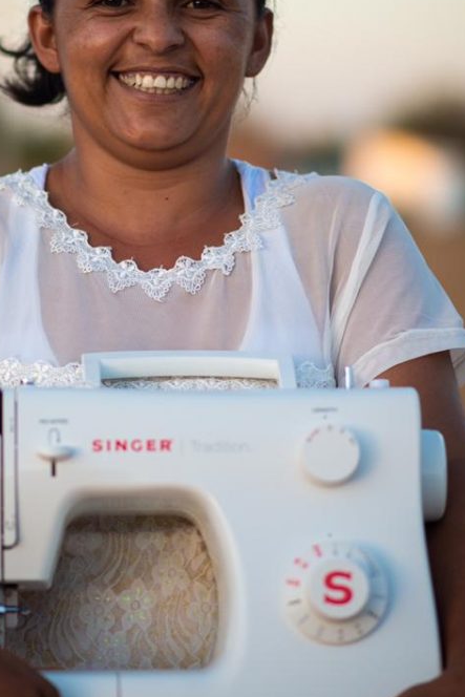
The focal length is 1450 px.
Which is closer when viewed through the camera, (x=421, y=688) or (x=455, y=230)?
(x=421, y=688)

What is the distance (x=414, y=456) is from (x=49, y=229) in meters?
0.67

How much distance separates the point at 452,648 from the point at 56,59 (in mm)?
1148

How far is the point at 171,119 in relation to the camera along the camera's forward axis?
215cm

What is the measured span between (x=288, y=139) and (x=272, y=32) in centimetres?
4302

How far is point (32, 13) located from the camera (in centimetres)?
237

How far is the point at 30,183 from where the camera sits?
222 centimetres

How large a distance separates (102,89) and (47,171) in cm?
21

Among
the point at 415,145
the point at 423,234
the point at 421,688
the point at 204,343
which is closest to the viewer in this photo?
the point at 421,688

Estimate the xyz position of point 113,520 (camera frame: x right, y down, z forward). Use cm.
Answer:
(-16, 23, 197)

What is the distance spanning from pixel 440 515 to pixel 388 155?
50287 millimetres

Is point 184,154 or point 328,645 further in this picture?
point 184,154

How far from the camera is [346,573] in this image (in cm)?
177

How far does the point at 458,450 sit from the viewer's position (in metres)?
1.98

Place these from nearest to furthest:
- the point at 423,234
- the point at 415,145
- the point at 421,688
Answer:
the point at 421,688
the point at 423,234
the point at 415,145

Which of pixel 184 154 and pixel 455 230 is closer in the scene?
pixel 184 154

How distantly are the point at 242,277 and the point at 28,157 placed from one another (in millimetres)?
40061

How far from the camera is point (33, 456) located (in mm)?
1801

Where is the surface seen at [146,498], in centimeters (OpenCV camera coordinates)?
(-11, 19, 184)

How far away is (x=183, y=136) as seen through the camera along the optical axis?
2.16m

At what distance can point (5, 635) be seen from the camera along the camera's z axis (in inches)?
75.7

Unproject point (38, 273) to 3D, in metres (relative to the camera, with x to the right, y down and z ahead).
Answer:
(-0.28, -0.11, 2.10)

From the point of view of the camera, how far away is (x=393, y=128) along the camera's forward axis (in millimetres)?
58821
